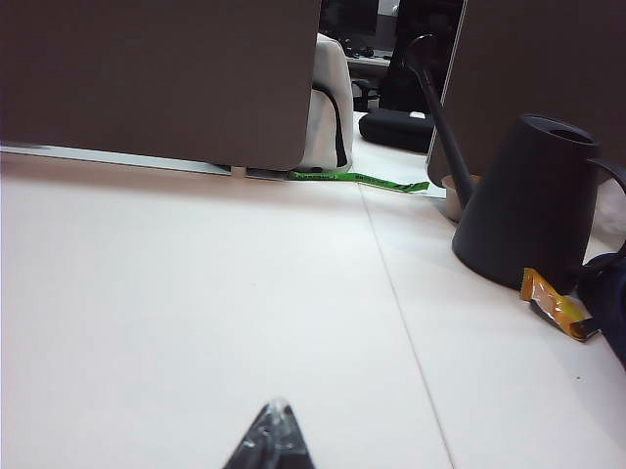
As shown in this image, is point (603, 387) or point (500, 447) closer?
point (500, 447)

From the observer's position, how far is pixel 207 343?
354 mm

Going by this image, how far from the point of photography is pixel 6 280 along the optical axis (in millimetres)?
396

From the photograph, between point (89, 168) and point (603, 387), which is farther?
point (89, 168)

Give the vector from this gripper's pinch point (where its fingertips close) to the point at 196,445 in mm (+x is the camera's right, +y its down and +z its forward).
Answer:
(-66, 92, 176)

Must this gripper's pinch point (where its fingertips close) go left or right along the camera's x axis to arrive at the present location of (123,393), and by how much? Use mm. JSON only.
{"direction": "left", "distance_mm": 122}

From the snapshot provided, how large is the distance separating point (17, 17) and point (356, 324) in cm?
60.1

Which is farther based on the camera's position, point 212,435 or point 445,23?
point 445,23

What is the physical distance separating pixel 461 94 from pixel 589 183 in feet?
0.873

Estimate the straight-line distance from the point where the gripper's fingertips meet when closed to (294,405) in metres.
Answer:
0.228

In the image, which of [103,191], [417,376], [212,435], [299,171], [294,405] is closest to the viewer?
[212,435]

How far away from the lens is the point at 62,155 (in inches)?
27.62

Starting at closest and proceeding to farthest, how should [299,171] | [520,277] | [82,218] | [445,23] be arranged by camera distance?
[520,277] < [82,218] < [299,171] < [445,23]

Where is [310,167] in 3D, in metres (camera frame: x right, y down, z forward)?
(-0.014, -0.111, 0.751)

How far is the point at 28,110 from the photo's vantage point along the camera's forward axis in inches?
25.44

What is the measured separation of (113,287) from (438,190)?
1.829ft

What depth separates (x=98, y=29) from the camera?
0.598 m

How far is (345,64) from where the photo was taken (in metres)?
0.731

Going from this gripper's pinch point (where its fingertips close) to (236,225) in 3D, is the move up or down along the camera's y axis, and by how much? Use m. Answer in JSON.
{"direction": "up", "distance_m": 0.047}

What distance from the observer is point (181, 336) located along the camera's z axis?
358 mm

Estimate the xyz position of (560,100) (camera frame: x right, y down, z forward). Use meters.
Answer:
(0.353, -0.194, 0.652)

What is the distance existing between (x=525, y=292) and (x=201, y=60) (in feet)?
1.672

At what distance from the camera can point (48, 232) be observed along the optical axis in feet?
1.587

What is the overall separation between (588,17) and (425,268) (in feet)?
1.386

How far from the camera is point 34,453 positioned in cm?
25.4

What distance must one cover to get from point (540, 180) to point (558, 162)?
0.024 meters

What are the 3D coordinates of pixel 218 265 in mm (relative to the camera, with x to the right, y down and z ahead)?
(-104, 33, 463)
